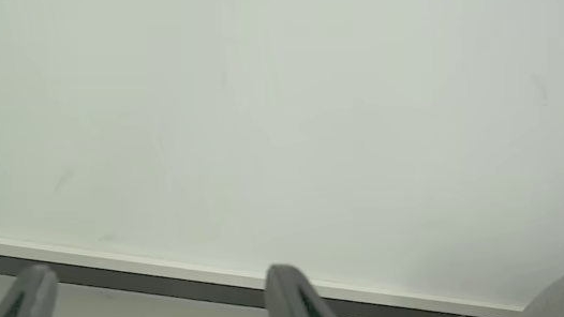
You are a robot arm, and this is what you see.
Given the spot at 499,179 and the spot at 270,15, return the one farther from the camera. Answer in a sentence.

Ranking the spot at 499,179 and the spot at 270,15 by depth, the farther comes out as the spot at 499,179.

What's the camera depth reading for the spot at 217,195? Answer in a sentence.

The spot at 217,195 sits 0.792 meters from the camera.

The spot at 529,165 is further than the spot at 103,10 by how much? Answer in a sentence.

The depth gap between the spot at 103,10 and the farther spot at 529,165 is 0.224 meters.

Estimate how far from the lens the spot at 107,35 is. Answer in a sentence.

The spot at 107,35 is at a depth of 0.665 meters.

How far off is the spot at 407,289 from whoever took this picture? Answer in a sentence.

The camera sees the spot at 407,289 at a depth of 0.940 meters.

